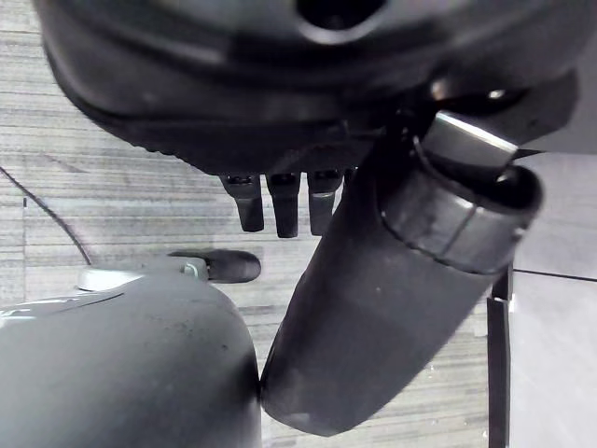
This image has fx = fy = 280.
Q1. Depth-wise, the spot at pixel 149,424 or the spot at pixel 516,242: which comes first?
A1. spot at pixel 516,242

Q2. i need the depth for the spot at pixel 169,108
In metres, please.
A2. 0.056

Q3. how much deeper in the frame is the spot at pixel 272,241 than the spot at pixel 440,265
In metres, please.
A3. 0.565

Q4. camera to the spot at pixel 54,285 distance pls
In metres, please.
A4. 0.548

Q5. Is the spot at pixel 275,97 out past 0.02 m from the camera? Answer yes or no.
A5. Yes.

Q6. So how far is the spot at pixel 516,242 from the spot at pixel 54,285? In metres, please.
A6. 0.739

